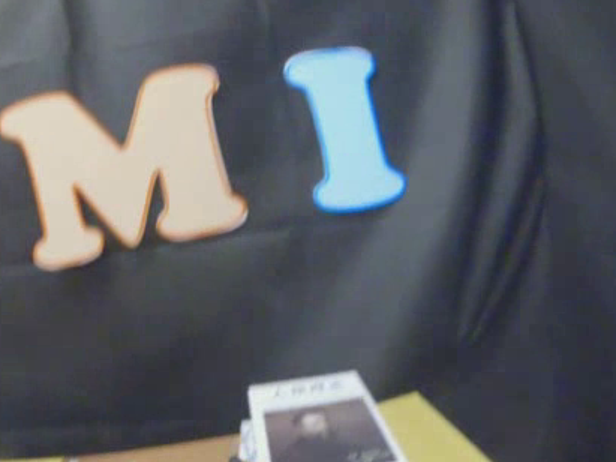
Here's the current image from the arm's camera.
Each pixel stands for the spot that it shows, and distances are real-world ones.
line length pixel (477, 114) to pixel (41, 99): 75 cm
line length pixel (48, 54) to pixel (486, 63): 77 cm
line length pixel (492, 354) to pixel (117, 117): 87 cm
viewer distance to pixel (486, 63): 84 cm
